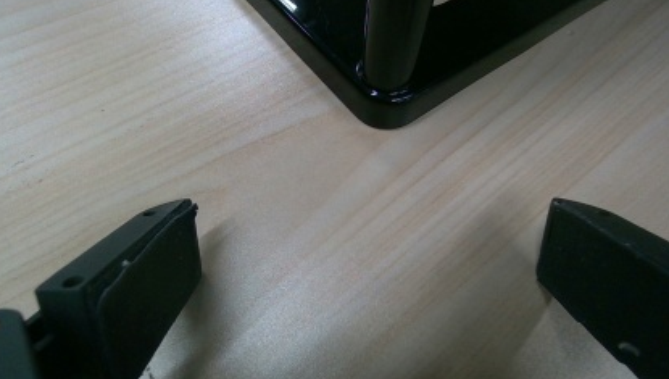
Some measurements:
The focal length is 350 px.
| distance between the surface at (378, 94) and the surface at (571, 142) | 6.8 centimeters |
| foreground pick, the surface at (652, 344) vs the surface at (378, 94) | the surface at (652, 344) |
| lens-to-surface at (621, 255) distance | 6.5 centimeters |
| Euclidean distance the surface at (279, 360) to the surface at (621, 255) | 7.8 centimeters |
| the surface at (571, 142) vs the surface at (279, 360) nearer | the surface at (279, 360) |
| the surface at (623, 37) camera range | 13.8 centimeters |
